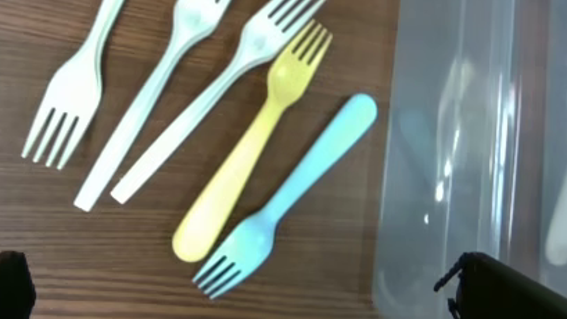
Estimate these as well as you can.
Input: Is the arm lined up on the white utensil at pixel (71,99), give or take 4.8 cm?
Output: nope
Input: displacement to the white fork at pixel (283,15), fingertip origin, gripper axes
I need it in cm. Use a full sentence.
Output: The move is 2.4 cm right, 0.4 cm up and 21.0 cm forward.
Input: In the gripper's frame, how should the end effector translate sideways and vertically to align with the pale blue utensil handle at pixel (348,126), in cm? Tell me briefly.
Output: Shift 6.5 cm right and 5.9 cm down.
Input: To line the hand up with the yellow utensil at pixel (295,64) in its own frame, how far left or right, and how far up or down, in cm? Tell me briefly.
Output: Go 3.1 cm right and 2.3 cm down.
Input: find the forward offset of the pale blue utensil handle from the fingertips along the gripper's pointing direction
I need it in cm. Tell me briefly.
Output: That'd be 18.1 cm.
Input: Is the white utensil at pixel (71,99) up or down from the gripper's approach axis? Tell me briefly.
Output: It's down.
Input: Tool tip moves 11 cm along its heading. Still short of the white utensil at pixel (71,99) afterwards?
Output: yep
